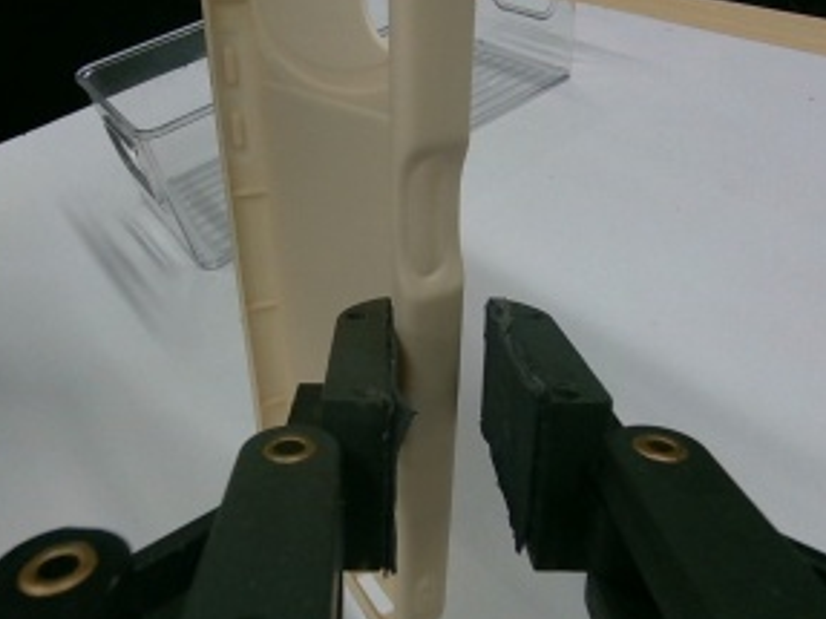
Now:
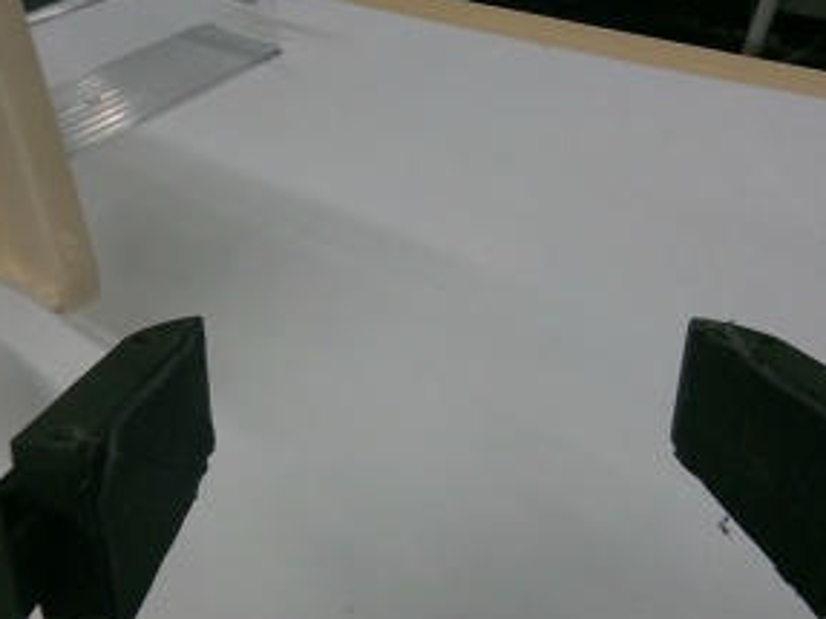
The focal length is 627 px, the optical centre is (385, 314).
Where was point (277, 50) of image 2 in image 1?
[565, 74]
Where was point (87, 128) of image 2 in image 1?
hidden
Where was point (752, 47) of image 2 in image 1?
out of view
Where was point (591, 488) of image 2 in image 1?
out of view
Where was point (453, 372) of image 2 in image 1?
out of view
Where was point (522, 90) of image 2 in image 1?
out of view
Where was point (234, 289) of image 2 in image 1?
hidden
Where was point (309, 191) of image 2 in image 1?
[639, 268]
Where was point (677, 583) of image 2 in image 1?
out of view
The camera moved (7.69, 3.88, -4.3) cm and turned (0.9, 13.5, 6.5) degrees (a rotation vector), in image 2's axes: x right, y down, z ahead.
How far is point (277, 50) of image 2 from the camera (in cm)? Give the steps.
In image 1: (565, 74)
Lens distortion: small
Without the rotation = (565, 74) rotated by (-0.9, -13.5, -6.5) degrees = (386, 83)
Parallax in x = 386 - 277 = 109 px
Pixels from centre = 386 - 385 = 1 px
Depth = (focal length × move right - pixels from centre × move ahead) / parallax = (627 × 7.69 - 1 × (-4.3)) / 109 = (4821.63 - (-4.3)) / 109 = 4825.93 / 109 = 44.3 cm
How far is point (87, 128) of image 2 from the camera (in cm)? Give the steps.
In image 1: hidden, so can't triangulate
Depth ≈ 37.1 cm
